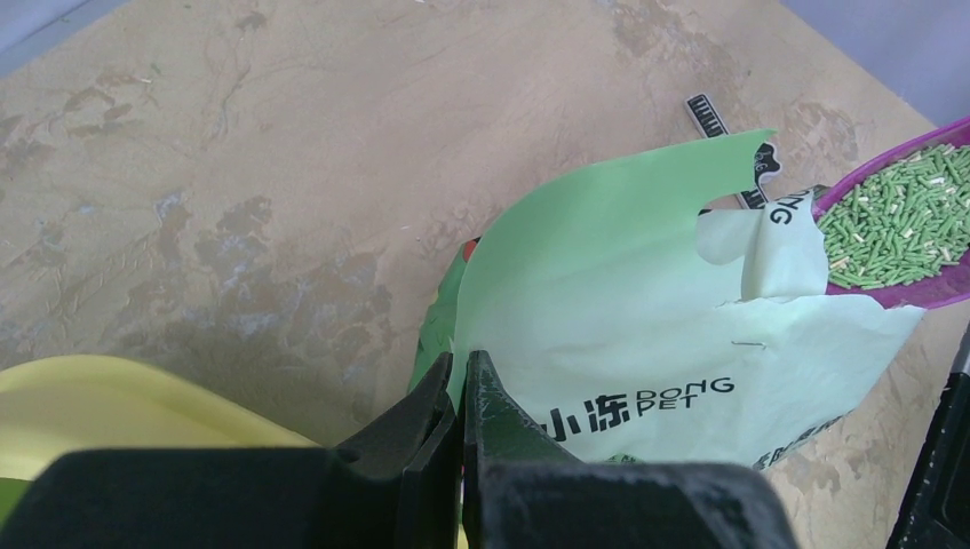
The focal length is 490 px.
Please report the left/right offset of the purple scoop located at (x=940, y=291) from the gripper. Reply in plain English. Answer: The lateral offset of the purple scoop located at (x=940, y=291) from the gripper fingertips is 169 millimetres to the right.
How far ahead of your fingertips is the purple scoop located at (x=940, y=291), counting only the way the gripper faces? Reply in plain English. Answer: In the gripper's forward direction, the gap from the tips to the purple scoop located at (x=940, y=291) measures 33 millimetres.
